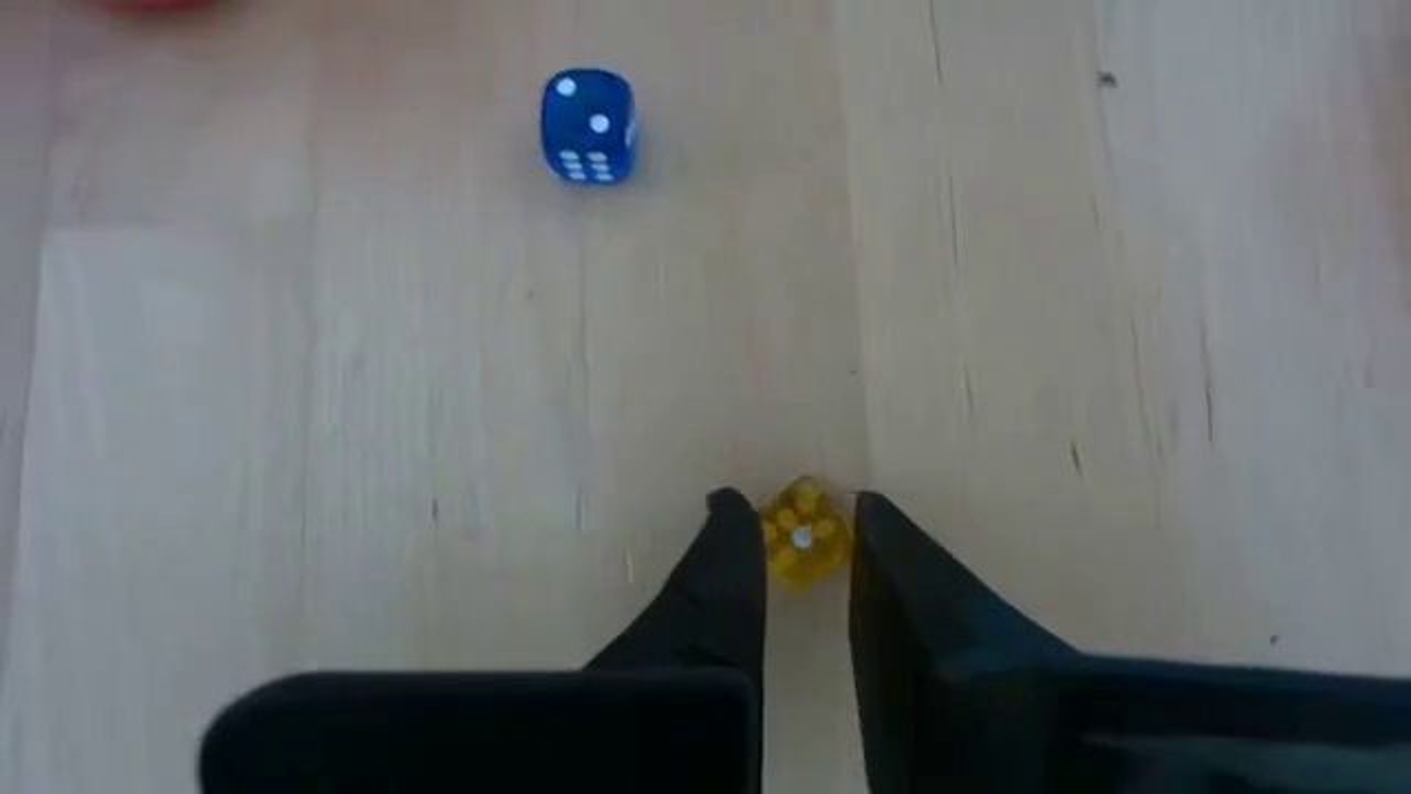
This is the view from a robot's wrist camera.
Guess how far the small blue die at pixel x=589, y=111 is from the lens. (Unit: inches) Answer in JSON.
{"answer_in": 5}
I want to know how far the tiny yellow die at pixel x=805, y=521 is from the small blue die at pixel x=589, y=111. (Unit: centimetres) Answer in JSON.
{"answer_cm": 7}
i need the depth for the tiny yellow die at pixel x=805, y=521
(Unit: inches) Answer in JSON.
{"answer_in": 4}
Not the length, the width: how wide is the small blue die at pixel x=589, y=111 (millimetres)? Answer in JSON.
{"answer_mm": 15}
